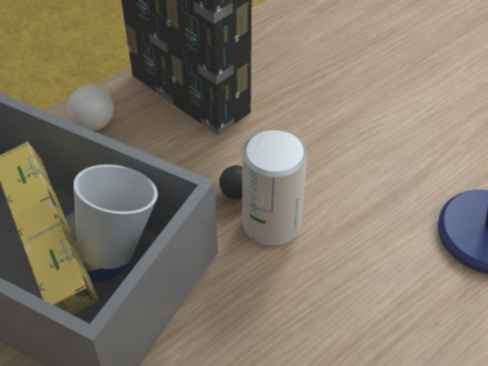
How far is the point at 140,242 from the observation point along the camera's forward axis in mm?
816

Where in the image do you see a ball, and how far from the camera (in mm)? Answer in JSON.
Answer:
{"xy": [232, 181], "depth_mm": 833}

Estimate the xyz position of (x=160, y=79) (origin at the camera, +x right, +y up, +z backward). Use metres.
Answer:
(-0.109, 0.135, -0.956)

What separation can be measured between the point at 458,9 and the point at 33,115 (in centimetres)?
66.8

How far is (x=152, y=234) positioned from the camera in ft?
2.701

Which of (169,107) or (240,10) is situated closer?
(240,10)

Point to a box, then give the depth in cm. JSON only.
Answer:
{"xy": [45, 231], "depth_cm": 71.4}

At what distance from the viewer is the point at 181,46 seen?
87.5cm

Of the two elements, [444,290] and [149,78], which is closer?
[444,290]

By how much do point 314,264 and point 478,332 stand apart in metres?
0.182

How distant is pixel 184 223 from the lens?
0.688 m

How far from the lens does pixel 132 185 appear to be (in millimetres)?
748

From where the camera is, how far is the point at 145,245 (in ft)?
2.669

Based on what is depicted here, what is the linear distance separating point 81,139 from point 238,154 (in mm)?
217

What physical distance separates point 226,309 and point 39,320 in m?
0.204

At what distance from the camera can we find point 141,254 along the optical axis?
805 mm

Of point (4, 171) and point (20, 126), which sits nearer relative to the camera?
point (4, 171)

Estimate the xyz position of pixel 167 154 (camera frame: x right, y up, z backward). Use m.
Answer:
(-0.095, 0.036, -0.910)

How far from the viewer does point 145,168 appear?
743 millimetres
